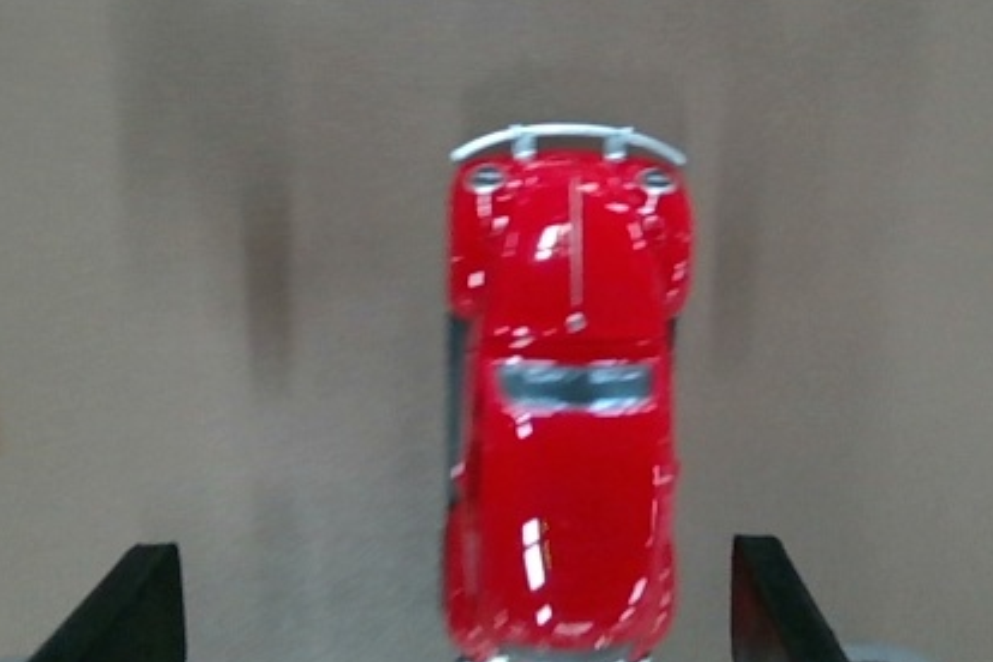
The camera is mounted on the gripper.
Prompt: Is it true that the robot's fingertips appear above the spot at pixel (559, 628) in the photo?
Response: Yes

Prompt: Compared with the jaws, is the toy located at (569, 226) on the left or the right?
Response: Right!

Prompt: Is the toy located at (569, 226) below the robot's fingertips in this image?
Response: No

